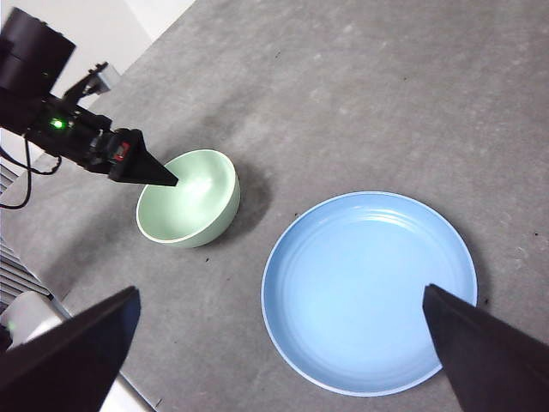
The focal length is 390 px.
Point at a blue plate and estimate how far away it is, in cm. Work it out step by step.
Position in the image: (352, 266)
Edges: (316, 383), (414, 201)
Size in pixels = sqrt((414 - 316)^2 + (383 - 201)^2) = 207 px
Actual size ≈ 19.9 cm
Distance from the camera = focal length * actual size / size in pixels = 390 * 19.9 / 207 = 37.5 cm
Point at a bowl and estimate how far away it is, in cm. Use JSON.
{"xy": [185, 215], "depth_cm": 52.0}
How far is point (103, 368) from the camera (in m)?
0.102
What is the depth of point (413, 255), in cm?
38.4
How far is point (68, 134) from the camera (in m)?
0.394
